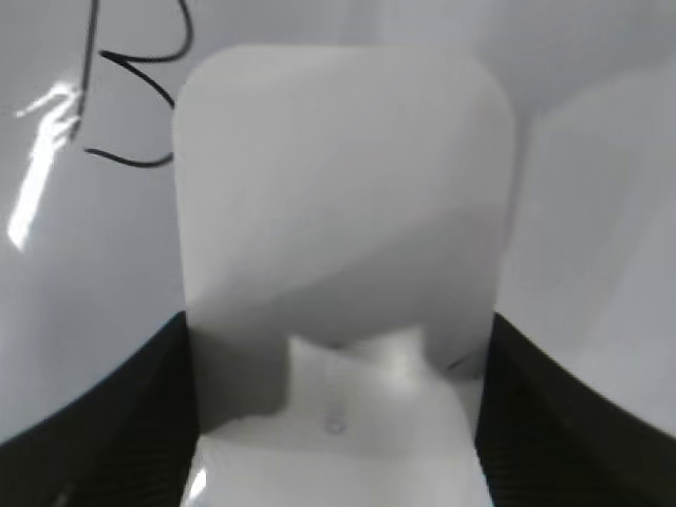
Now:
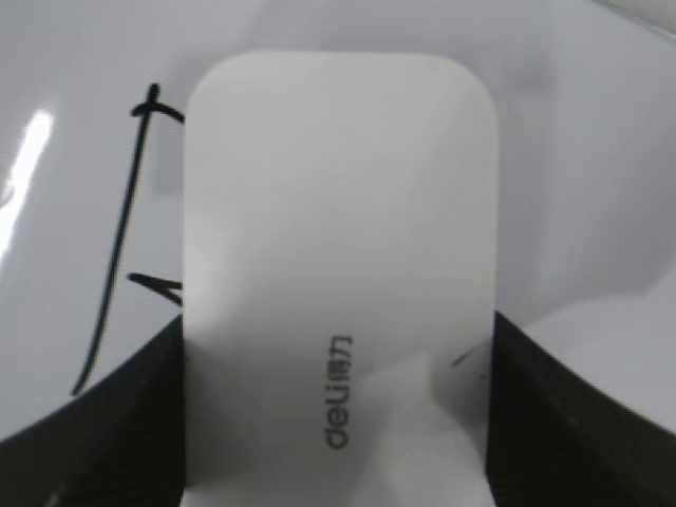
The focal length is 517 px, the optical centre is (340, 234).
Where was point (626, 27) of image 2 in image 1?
out of view
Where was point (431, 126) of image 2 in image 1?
out of view
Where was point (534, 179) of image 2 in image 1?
out of view
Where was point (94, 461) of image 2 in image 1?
on the gripper
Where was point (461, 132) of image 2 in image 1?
out of view
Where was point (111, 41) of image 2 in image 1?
out of view
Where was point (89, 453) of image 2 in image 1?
on the gripper
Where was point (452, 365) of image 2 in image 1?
moved
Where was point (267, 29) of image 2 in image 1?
out of view
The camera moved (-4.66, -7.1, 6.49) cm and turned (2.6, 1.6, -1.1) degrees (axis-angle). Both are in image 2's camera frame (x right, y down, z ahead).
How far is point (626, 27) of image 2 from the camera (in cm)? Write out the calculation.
Same point in image 1: out of view, so can't triangulate
Depth ≈ 12.8 cm
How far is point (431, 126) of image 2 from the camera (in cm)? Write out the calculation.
Same point in image 1: out of view, so can't triangulate
Depth ≈ 10.0 cm
